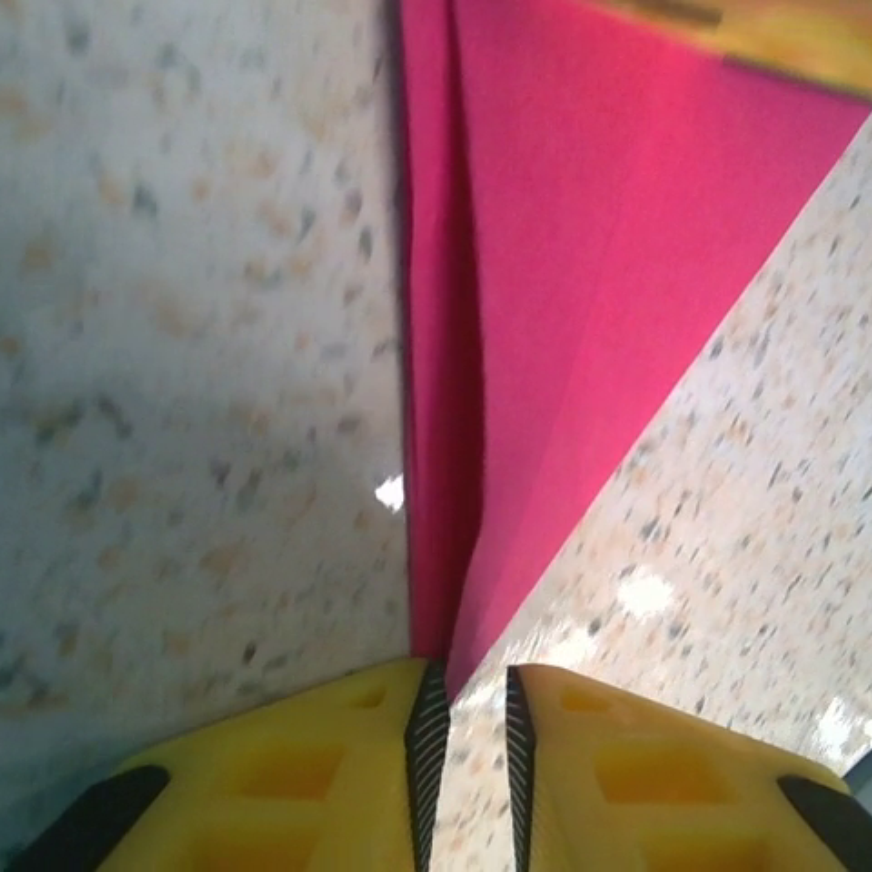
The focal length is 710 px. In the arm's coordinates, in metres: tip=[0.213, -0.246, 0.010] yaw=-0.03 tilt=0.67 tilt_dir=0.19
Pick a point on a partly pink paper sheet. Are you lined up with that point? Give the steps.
Partly pink paper sheet: at (609, 177)
Going straight down, the gripper lands at: (456, 682)
Gap right in the image ≈ 0.022 m
Gap up in the image ≈ 0.065 m
Image right, in the arm's axes = (cos(yaw), sin(yaw)) = (cos(-0.03), sin(-0.03)) = (1.000, -0.030)
Image up, in the arm's axes = (-sin(yaw), cos(yaw)) = (0.030, 1.000)
Move = gap right × image right + gap up × image up = 0.022 × (1.000, -0.030) + 0.065 × (0.030, 1.000) = (0.024, 0.064) m
Goal = tip + move = (0.213, -0.246) + (0.024, 0.064) = (0.237, -0.182) m
Distance to move = √(0.024² + 0.064²) = 0.068 m
Lined up (within 0.02 m)? 0.068 ≥ 0.02, so no
